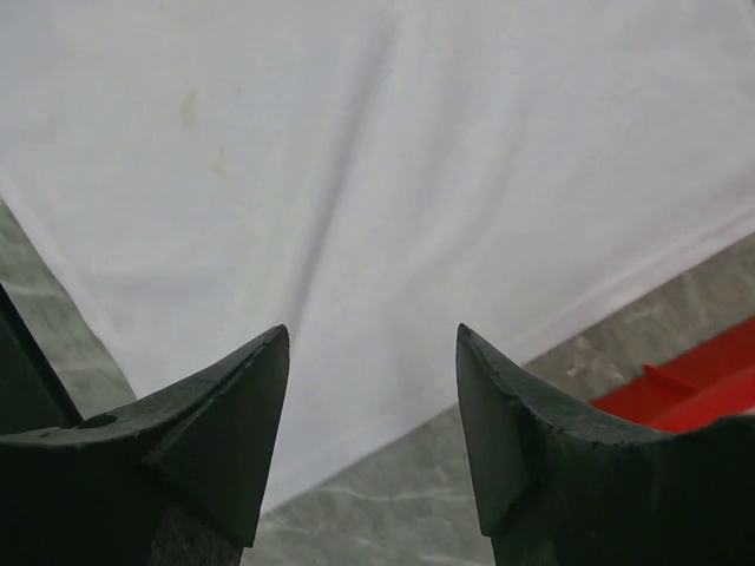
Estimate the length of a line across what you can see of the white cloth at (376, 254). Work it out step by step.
True size ≈ 40.7 cm
Edges: (40, 254), (711, 254)
Apparent size = 711 - 40 = 671 px
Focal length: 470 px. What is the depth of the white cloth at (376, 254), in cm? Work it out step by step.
Depth = focal length * true size / apparent size = 470 * 40.7 / 671 = 28.5 cm
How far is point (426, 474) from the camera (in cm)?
29.6
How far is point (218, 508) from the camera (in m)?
0.088
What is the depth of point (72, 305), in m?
0.262
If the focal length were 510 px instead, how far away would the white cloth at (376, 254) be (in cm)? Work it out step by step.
Depth = focal length * true size / apparent size = 510 * 40.7 / 671 = 30.9 cm
